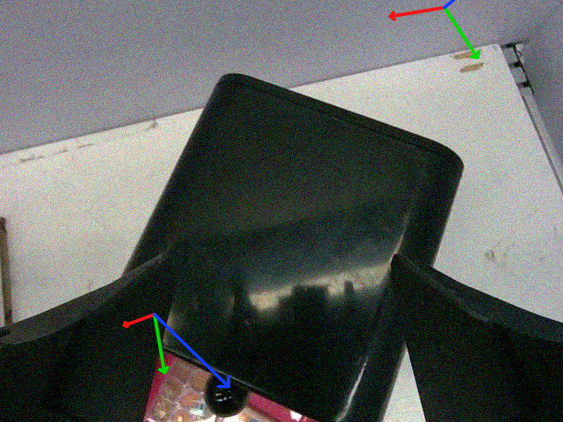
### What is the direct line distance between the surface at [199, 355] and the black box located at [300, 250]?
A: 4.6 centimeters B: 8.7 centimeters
B

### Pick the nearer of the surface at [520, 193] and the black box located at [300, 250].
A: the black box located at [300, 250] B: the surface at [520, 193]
A

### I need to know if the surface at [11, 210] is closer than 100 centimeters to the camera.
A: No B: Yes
B

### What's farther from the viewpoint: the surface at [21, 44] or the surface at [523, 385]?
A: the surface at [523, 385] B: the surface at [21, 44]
B

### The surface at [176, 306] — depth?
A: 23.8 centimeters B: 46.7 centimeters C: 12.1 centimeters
A

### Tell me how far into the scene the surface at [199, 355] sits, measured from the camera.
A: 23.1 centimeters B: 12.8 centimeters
A

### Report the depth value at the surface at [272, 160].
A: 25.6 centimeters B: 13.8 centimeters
A

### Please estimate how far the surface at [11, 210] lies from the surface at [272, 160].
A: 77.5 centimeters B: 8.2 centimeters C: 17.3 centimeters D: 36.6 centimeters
D

